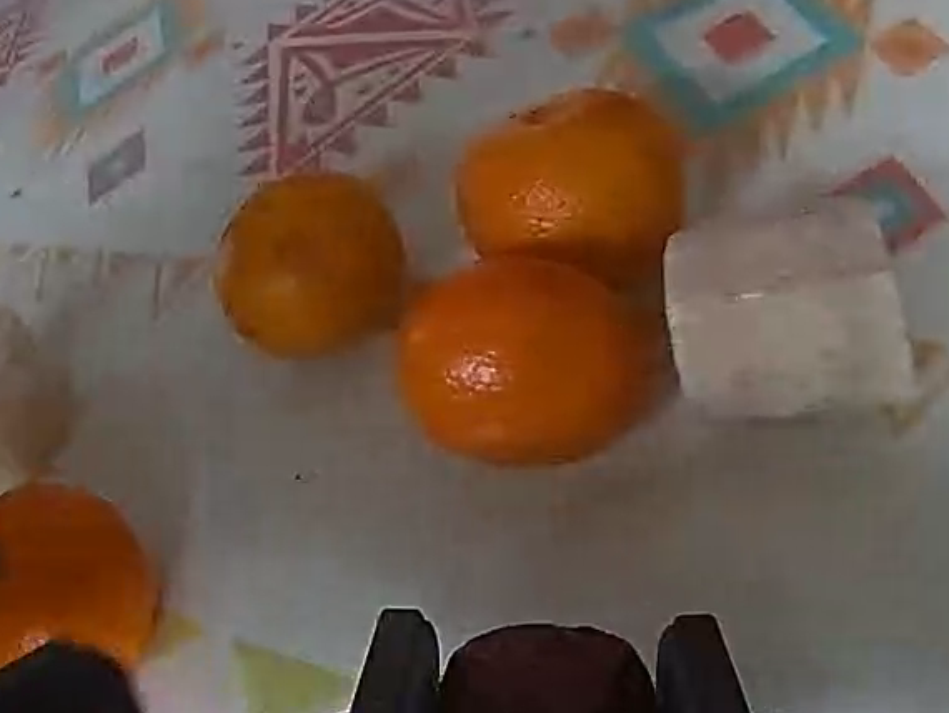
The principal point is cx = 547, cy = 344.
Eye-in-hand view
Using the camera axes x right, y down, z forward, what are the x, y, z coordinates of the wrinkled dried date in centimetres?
[0.1, 3.6, 10.7]
